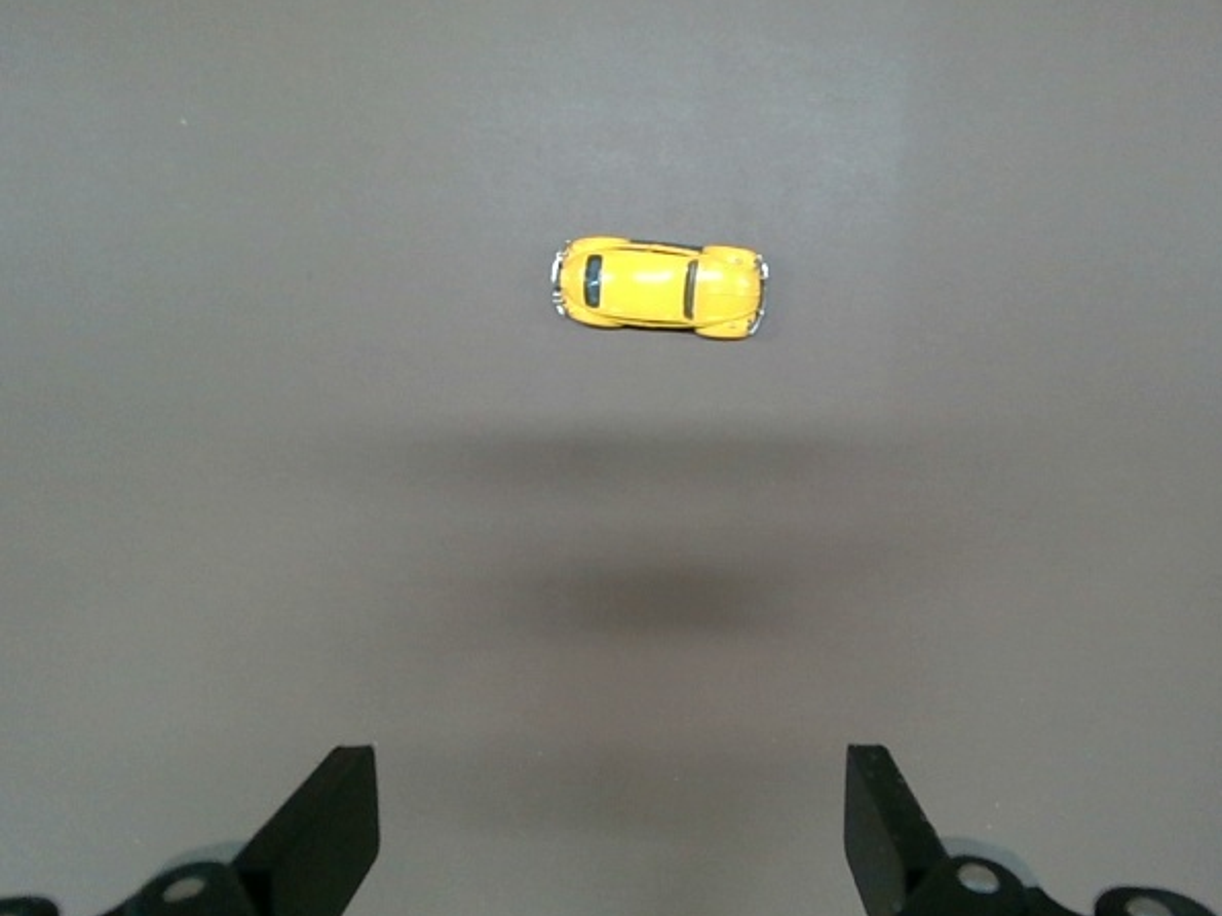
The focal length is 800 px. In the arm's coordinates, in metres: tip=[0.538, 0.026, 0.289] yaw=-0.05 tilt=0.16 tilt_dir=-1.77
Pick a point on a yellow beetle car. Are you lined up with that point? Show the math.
Yellow beetle car: pixel (613, 282)
Spot straight below the gripper: (657, 444)
Error right in the image ≈ -0.021 m
Error up in the image ≈ 0.091 m
Image right, in the arm's axes = (cos(yaw), sin(yaw)) = (cos(-0.05), sin(-0.05)) = (0.999, -0.050)
Image up, in the arm's axes = (-sin(yaw), cos(yaw)) = (0.050, 0.999)
Move = error right · image right + error up · image up = -0.021 · (0.999, -0.050) + 0.091 · (0.050, 0.999) = (-0.016, 0.092) m
Target = tip + move = (0.538, 0.026) + (-0.016, 0.092) = (0.522, 0.118) m
Length of the move = √((-0.016)² + 0.092²) = 0.093 m
Lined up (within 0.02 m)? 0.093 ≥ 0.02, so no
